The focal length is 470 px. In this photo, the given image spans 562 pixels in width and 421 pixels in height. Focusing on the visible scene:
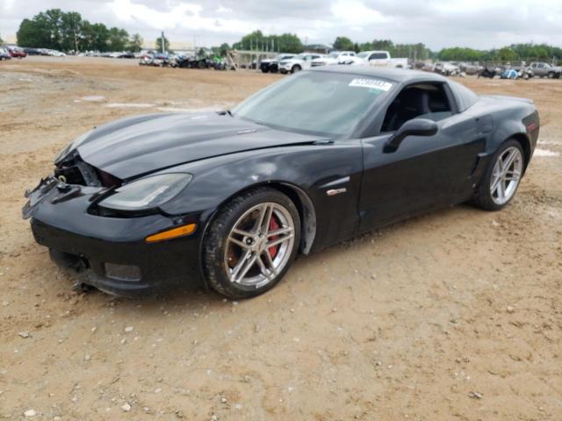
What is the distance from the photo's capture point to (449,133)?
369 cm

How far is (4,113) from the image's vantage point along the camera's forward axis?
376 inches

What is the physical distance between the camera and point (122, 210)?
2395mm

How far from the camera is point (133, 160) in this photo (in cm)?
280

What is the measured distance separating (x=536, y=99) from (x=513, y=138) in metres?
13.5

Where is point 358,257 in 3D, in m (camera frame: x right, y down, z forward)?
(0.57, 0.34, 3.42)

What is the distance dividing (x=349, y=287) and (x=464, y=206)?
208 centimetres

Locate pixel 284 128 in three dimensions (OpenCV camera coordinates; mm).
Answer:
(22, -587, 3352)

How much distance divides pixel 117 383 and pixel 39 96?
41.4ft

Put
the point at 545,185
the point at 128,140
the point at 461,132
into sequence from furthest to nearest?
1. the point at 545,185
2. the point at 461,132
3. the point at 128,140

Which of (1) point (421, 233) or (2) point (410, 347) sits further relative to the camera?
(1) point (421, 233)

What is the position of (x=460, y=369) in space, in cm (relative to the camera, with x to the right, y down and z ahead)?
(90, 80, 234)

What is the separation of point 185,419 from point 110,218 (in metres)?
1.05

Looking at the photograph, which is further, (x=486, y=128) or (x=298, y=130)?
(x=486, y=128)

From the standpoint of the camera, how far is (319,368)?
2297mm

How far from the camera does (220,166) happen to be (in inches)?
102

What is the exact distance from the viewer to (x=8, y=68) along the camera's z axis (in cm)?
2277

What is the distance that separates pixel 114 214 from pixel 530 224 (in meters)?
3.55

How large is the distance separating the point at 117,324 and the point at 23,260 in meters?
1.09

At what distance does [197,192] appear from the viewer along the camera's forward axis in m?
2.46

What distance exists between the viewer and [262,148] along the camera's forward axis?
112 inches

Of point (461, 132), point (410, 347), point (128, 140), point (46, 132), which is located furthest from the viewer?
point (46, 132)

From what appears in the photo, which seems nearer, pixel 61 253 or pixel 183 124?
pixel 61 253
